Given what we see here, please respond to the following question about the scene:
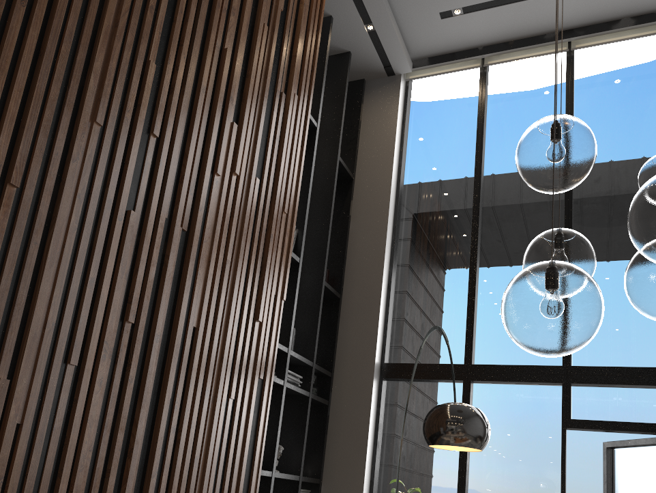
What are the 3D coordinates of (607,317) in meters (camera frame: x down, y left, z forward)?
(0.63, -2.48, 5.28)

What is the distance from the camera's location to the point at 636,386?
4911 mm

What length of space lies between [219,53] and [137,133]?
3.62 feet

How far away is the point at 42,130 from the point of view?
8.89 feet

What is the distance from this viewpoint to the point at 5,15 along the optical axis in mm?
2629

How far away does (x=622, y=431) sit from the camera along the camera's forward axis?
4.75 metres

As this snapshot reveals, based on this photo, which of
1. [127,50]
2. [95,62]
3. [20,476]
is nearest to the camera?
[20,476]

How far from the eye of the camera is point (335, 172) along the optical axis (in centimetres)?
616

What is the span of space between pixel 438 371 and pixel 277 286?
196 centimetres

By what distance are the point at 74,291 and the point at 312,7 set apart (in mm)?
3635

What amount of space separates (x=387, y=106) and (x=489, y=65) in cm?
118

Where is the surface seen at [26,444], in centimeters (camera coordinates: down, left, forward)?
(83, 127, 242)

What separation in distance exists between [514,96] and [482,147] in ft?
2.29

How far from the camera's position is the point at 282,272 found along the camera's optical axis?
15.2 ft

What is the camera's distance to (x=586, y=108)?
6.20 m

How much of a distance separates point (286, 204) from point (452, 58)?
316 cm

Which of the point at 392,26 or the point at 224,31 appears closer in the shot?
the point at 224,31

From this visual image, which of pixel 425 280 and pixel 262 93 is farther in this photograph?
pixel 425 280

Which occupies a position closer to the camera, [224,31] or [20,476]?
[20,476]

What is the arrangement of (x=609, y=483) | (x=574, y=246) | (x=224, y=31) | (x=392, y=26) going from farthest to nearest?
1. (x=392, y=26)
2. (x=609, y=483)
3. (x=224, y=31)
4. (x=574, y=246)

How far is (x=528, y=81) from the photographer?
6.58m

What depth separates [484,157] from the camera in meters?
6.43

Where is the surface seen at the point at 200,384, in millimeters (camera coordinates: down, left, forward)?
(834, 777, 3540)
